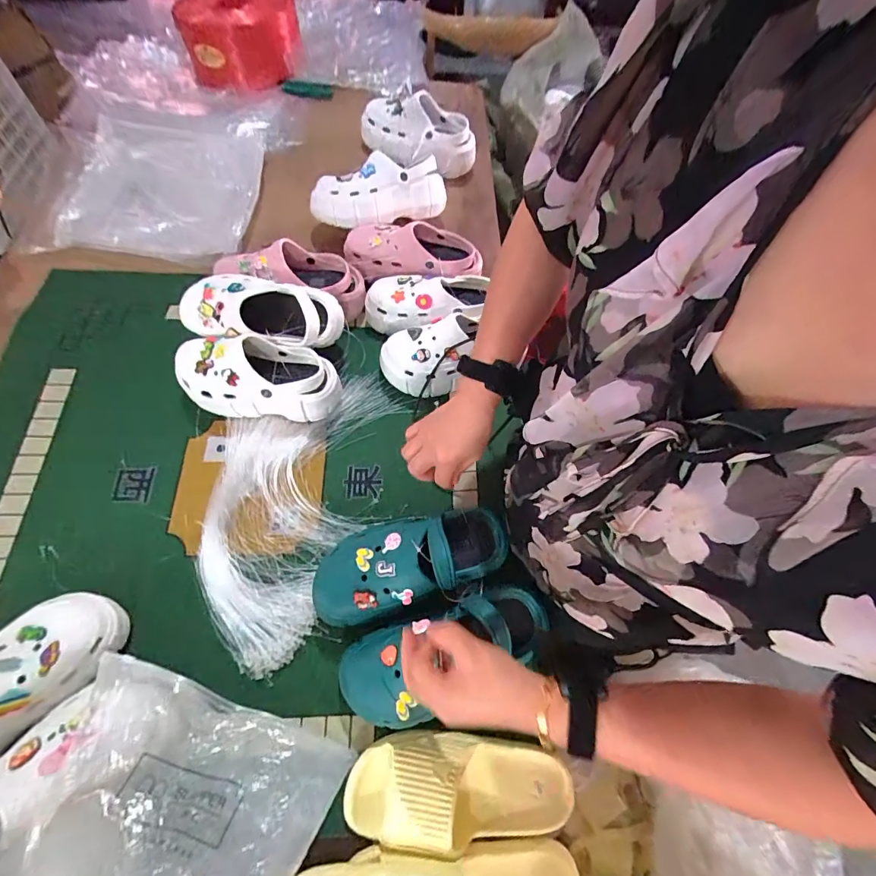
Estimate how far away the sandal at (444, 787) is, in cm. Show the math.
Edges: (347, 778), (570, 816)
Real size ≈ 26.2 cm
Size in pixels = √((570 − 347)² + (816 − 778)²) = 226 px
Focal length ≈ 430 px
Depth = focal length × real size / size in pixels = 430 × 26.2 / 226 = 49.8 cm
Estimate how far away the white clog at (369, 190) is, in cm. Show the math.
Edges: (310, 197), (444, 181)
Real size ≈ 26.1 cm
Size in pixels = √((444 − 310)² + (197 − 181)²) = 135 px
Depth = focal length × real size / size in pixels = 430 × 26.1 / 135 = 83.1 cm
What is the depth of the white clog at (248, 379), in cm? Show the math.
Edges: (174, 374), (341, 384)
Real size ≈ 26.4 cm
Size in pixels = √((341 − 174)² + (384 − 374)²) = 167 px
Depth = focal length × real size / size in pixels = 430 × 26.4 / 167 = 68.0 cm
